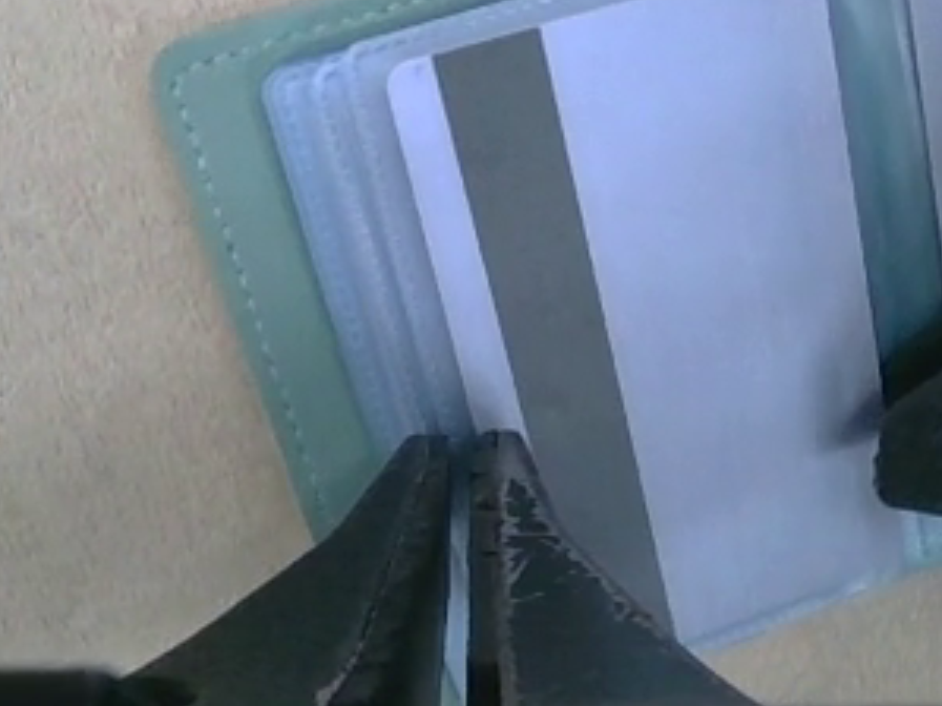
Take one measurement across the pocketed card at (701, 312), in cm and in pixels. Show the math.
Physical size ≈ 5.5 cm
Edges: (461, 374), (861, 271)
Size in pixels = √((861 - 461)² + (374 - 271)²) = 413 px
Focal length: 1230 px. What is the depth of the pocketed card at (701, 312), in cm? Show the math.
Depth = focal length × physical size / size in pixels = 1230 × 5.5 / 413 = 16.4 cm
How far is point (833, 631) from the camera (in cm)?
18.5
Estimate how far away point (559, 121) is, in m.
0.152
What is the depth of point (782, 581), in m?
0.178
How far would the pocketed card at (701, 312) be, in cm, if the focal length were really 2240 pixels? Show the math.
Depth = focal length × physical size / size in pixels = 2240 × 5.5 / 413 = 29.8 cm
